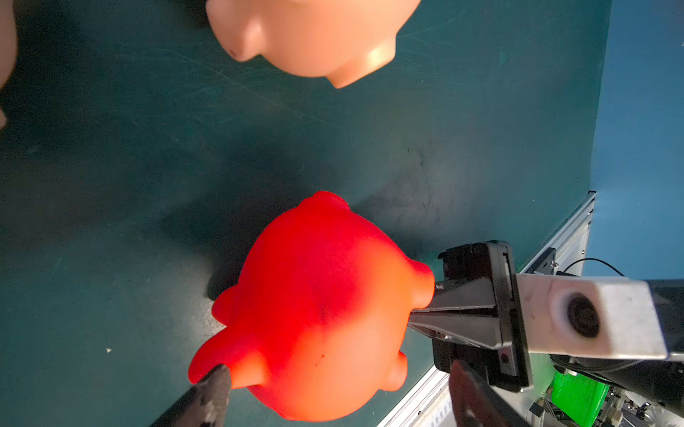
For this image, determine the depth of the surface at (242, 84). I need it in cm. The surface at (242, 84) sits about 14.8 cm away.
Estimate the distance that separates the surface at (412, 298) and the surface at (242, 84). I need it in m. It comes to 0.156 m.
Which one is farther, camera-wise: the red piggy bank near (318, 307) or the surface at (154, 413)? The surface at (154, 413) is further.
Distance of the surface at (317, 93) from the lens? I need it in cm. Depth: 17.4 cm.
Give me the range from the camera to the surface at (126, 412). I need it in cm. The depth is 15.7 cm.
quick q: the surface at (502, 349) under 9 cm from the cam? No.
